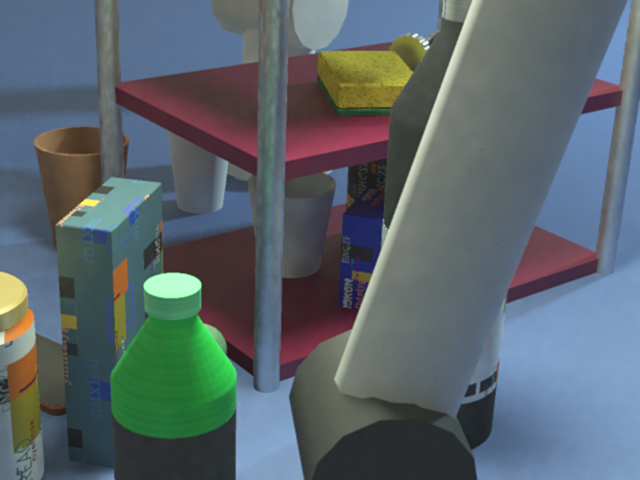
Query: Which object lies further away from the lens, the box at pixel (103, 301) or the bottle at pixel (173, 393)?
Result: the box
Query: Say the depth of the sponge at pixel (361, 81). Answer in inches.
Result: Looks like 35.9 inches.
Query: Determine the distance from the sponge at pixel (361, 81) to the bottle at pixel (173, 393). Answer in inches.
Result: Around 15.2 inches, point to point.
